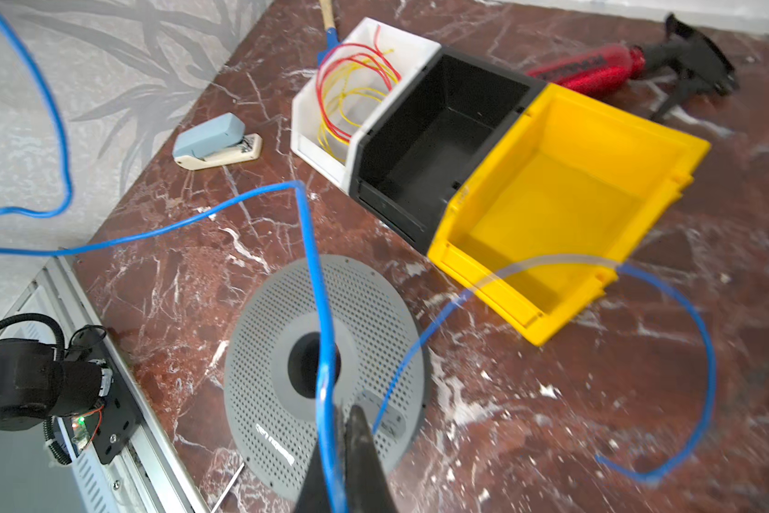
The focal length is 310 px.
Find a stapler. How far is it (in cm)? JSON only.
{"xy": [215, 143], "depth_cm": 48.1}
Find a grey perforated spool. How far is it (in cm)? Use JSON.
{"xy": [270, 414], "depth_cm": 28.6}
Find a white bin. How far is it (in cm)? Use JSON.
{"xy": [408, 49], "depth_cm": 37.6}
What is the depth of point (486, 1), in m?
0.445
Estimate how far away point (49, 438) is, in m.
0.450
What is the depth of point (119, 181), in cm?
64.8
